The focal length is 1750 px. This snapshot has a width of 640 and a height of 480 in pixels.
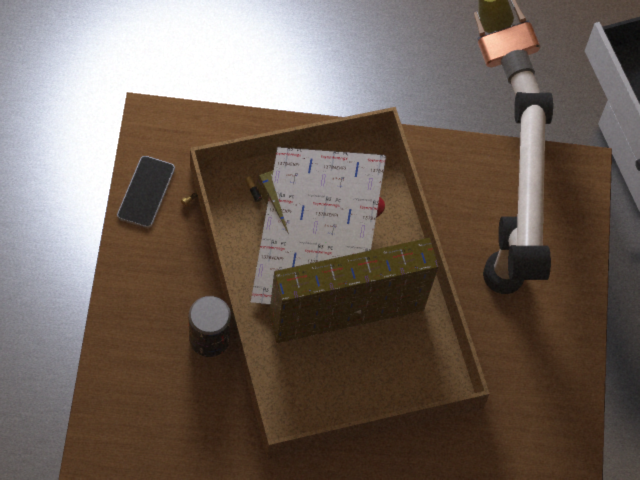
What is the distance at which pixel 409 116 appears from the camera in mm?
4264

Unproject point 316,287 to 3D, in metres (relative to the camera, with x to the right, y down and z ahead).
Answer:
(-0.006, 0.081, 2.993)

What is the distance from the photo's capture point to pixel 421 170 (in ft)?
10.977

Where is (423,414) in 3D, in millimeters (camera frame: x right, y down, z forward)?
(182, 307, 3075)

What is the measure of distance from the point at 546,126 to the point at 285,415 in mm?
1447

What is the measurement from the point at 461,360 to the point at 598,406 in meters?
0.259

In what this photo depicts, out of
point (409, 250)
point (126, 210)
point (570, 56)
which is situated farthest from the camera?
point (570, 56)

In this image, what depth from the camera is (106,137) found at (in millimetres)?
4188

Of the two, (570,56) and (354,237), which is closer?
(354,237)

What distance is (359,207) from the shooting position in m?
3.173

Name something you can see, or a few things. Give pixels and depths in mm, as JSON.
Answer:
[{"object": "can", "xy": [209, 326], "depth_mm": 3056}]

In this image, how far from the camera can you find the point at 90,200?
411.0 centimetres

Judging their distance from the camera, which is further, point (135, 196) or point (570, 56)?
point (570, 56)

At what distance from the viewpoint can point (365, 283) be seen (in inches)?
118.39

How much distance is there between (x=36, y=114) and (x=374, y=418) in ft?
5.023

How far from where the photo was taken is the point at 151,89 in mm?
4254

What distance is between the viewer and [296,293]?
9.798ft

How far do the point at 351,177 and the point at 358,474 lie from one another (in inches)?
21.29
